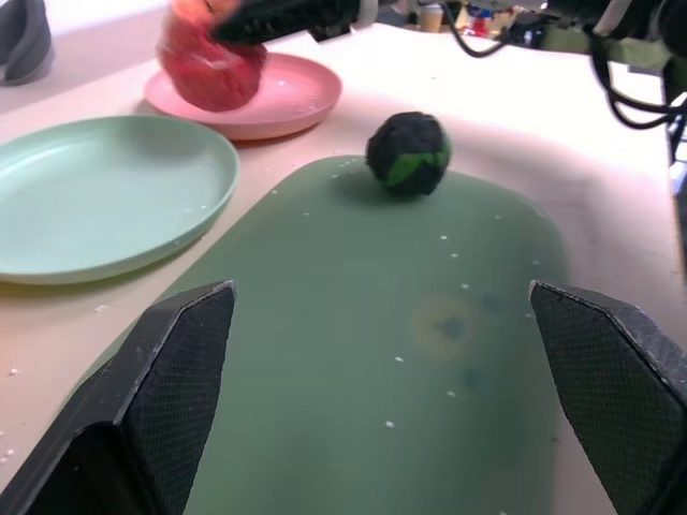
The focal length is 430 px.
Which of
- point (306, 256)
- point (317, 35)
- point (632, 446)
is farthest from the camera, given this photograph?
point (317, 35)

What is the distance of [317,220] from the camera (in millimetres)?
288

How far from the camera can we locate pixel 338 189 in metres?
0.32

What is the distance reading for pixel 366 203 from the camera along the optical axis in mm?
304

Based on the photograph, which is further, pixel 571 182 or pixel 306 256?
pixel 571 182

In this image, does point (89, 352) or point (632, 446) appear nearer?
point (632, 446)

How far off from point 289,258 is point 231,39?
16.2 centimetres

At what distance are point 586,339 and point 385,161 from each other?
0.725 ft

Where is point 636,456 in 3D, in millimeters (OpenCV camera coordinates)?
(47, 32, 67)

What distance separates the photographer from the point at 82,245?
26.3 centimetres

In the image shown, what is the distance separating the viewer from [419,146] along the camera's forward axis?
0.908 ft

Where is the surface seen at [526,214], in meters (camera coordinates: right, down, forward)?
(0.131, -0.032, 0.303)

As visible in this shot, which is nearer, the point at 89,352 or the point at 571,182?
the point at 89,352

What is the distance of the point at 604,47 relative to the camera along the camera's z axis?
0.975 ft

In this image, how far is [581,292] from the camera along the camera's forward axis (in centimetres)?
8.7

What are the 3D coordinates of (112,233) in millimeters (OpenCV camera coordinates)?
(-150, -17, 273)

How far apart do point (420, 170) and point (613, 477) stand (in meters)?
0.23

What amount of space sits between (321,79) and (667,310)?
37.4 cm

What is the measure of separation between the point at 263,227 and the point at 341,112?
203 mm

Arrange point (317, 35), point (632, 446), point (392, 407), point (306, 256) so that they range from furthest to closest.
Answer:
point (317, 35) → point (306, 256) → point (392, 407) → point (632, 446)

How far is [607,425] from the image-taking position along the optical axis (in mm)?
74

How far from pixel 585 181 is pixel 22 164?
0.44 metres

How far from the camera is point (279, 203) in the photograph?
30.3 centimetres
